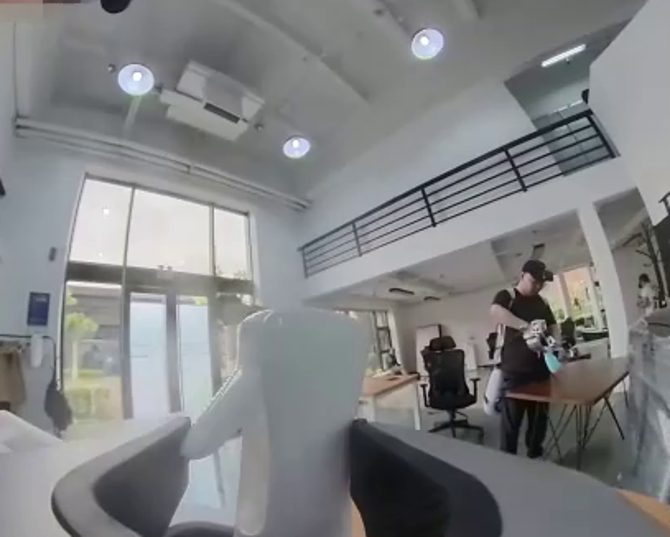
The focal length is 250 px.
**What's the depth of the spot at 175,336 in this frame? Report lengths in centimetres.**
Around 429.4 cm

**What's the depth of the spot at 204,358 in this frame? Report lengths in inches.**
Around 184.9 in

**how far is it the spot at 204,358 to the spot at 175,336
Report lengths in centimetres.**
Around 84.2 cm

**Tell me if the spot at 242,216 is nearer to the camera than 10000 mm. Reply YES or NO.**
YES

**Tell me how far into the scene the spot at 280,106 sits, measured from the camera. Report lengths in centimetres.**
Around 552.7 cm

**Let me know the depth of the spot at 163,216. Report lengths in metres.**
Around 4.799 m

